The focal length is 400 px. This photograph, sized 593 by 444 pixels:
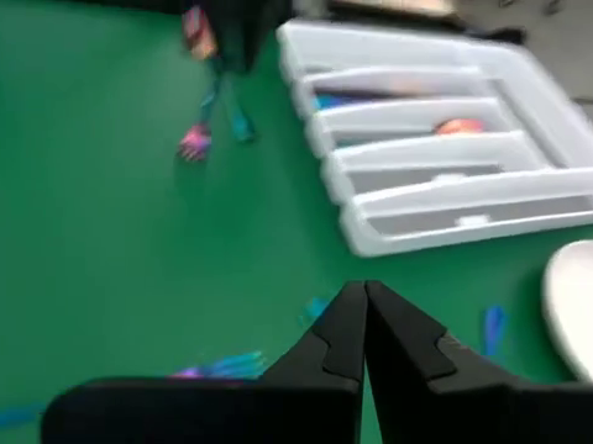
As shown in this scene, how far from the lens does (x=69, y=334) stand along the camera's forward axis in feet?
0.874

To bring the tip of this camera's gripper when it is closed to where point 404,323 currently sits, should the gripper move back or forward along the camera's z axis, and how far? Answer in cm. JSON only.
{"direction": "back", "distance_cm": 3.2}

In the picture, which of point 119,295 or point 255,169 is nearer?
point 119,295

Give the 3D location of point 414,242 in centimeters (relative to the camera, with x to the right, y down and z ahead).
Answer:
(10.4, 1.8, 34.6)

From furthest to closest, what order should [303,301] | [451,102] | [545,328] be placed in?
1. [451,102]
2. [545,328]
3. [303,301]

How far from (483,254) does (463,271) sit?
0.037 meters

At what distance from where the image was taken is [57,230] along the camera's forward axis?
0.306 metres

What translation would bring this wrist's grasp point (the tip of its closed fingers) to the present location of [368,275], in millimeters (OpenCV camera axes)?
(45, 28, 238)

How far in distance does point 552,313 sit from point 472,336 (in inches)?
3.04

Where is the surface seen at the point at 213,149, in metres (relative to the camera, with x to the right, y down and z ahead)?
(-0.079, -0.069, 0.388)

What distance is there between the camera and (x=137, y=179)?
34.8 cm

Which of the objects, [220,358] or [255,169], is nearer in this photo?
[220,358]

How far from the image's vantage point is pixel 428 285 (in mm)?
354

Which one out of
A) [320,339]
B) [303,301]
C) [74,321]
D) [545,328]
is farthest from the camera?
[545,328]

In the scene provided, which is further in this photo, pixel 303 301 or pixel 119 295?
pixel 303 301

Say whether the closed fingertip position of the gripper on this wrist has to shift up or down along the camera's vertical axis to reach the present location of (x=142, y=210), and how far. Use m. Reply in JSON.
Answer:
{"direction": "up", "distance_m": 0.028}

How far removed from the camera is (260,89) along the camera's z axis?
45.6cm

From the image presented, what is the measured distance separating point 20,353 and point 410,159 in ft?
1.215

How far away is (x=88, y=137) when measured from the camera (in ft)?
1.187

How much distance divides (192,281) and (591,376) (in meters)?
0.329

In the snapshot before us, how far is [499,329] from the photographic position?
0.342 m

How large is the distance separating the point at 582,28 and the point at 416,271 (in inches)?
160.54

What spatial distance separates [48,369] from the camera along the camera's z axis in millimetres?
252

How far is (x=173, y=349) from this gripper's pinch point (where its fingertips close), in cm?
20.7

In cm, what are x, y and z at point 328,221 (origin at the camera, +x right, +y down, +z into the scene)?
(3.0, -0.1, 36.9)

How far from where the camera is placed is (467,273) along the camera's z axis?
14.66 inches

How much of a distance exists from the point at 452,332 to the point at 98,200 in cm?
31.1
